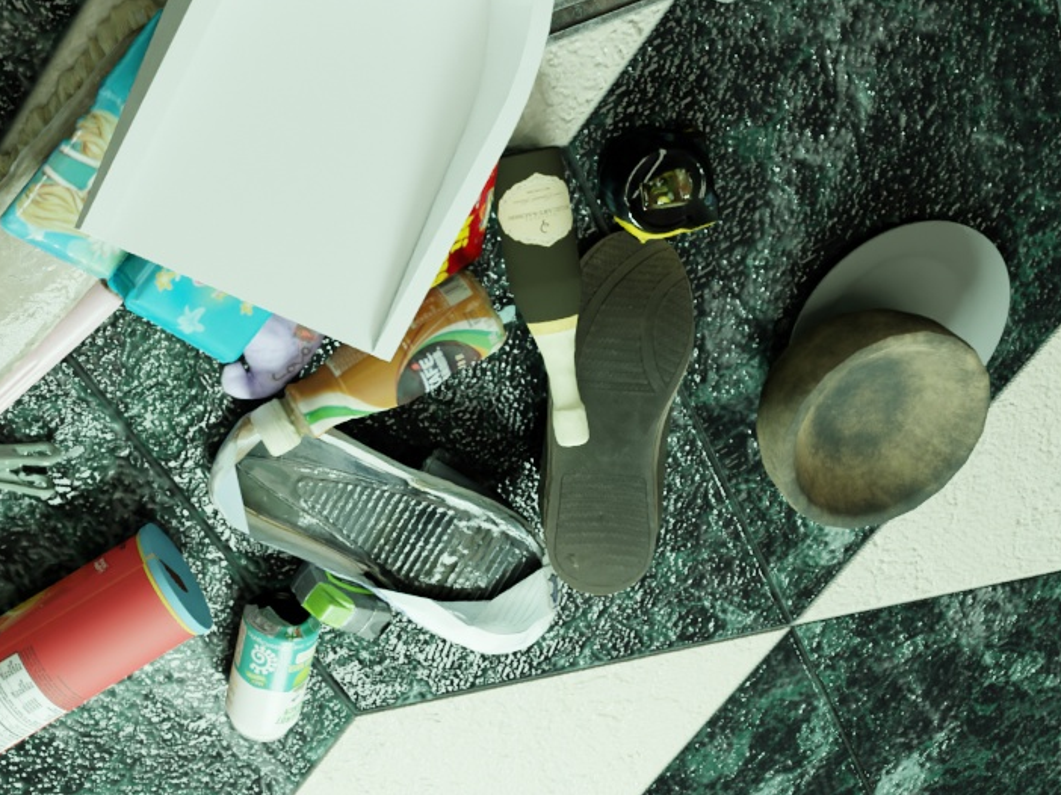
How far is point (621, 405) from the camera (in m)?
0.888
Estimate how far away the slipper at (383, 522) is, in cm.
94.7
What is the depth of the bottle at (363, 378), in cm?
87.3
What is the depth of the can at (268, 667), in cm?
98.4
